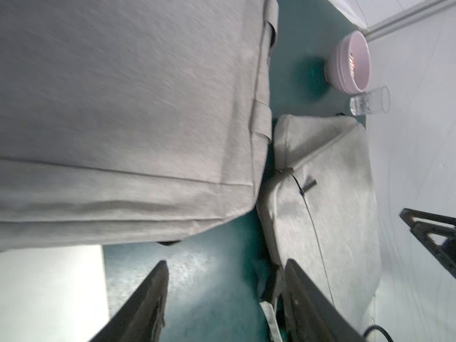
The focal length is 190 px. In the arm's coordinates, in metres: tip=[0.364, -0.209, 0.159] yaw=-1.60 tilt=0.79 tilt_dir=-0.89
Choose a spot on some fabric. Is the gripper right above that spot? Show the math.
Fabric: at (113, 114)
Where the gripper would land: (166, 232)
Gap right in the picture ≈ -0.040 m
Gap up in the picture ≈ 0.087 m
Picture right, in the arm's axes = (cos(yaw), sin(yaw)) = (cos(-1.60), sin(-1.60)) = (-0.029, -1.000)
Picture up, in the arm's axes = (-sin(yaw), cos(yaw)) = (1.000, -0.029)
Move = gap right * picture right + gap up * picture up = -0.040 * (-0.029, -1.000) + 0.087 * (1.000, -0.029) = (0.088, 0.037) m
Target = tip + move = (0.364, -0.209) + (0.088, 0.037) = (0.452, -0.172) m
Length of the move = sqrt(0.088^2 + 0.037^2) = 0.095 m
Lined up (within 0.02 m)? 0.095 >= 0.02, so no
